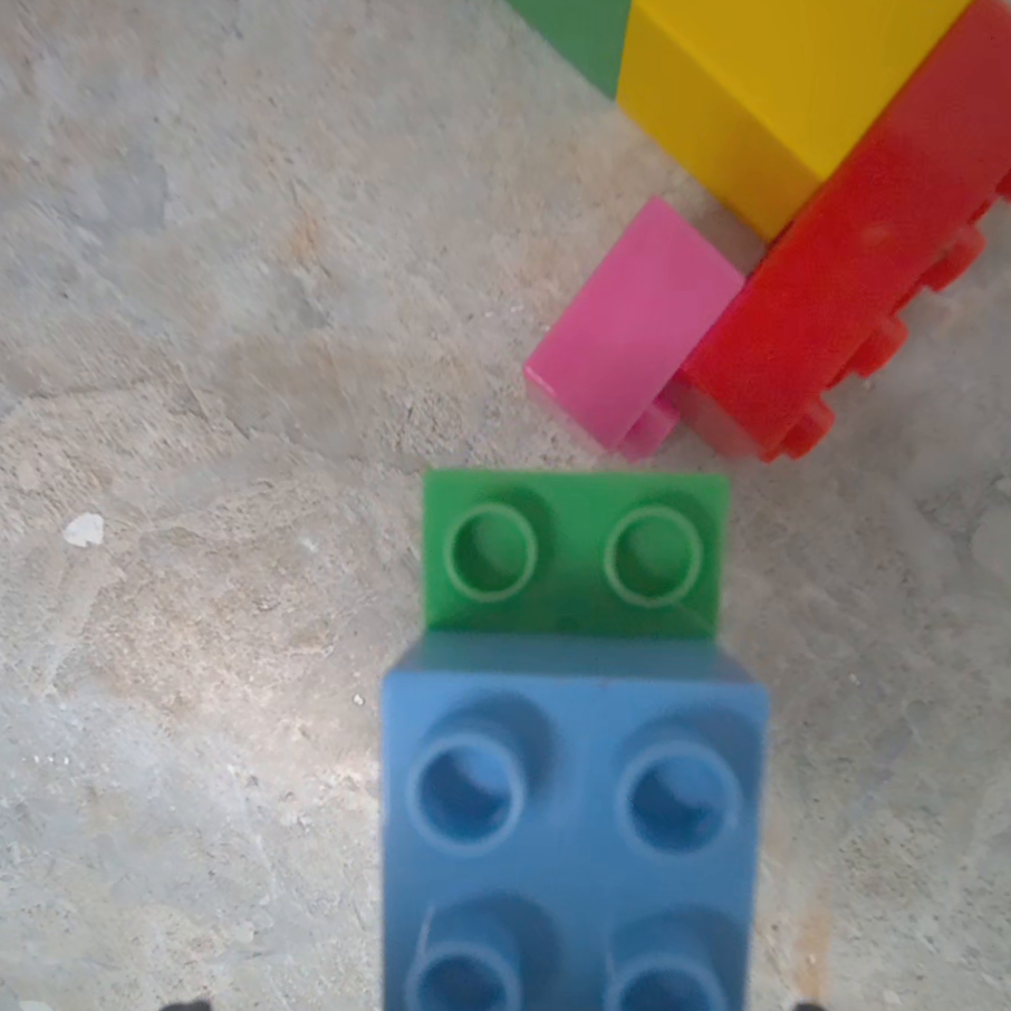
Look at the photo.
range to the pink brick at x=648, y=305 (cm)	11.8
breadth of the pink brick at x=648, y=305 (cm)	1.9
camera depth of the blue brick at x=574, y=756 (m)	0.061
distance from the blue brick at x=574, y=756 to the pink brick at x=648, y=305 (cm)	8.2
